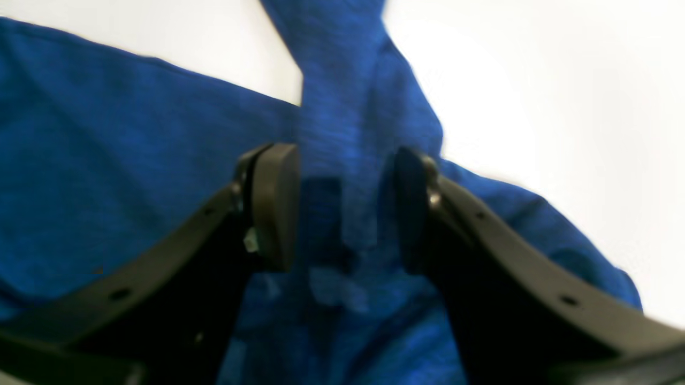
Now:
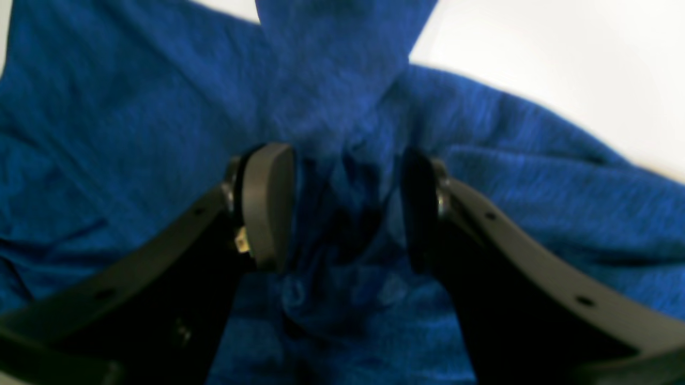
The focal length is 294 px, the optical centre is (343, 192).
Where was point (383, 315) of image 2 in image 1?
[238, 333]
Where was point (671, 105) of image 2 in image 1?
[478, 141]
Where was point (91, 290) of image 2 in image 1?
on the gripper
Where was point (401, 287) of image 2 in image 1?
[254, 305]
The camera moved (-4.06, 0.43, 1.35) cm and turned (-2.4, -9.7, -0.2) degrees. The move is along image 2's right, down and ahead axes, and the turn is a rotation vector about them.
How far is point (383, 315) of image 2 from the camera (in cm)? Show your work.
In image 1: (238, 333)
Lens distortion: small
Corrected for the turn = (238, 333) rotated by (2.4, 9.7, 0.2) degrees = (292, 312)
Disparity in x = 292 - 383 = -91 px
Pixels from centre = 292 - 343 = -51 px
Depth = (focal length * move right - pixels from centre * move ahead) / disparity = (294 * (-4.06) - (-51) * 1.35) / (-91) = (-1193.64 - (-68.85)) / (-91) = -1124.79 / (-91) = 12.4 cm
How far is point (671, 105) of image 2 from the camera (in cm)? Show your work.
In image 1: (478, 141)
Lens distortion: too large to triangulate
Estimated depth: about 11.0 cm
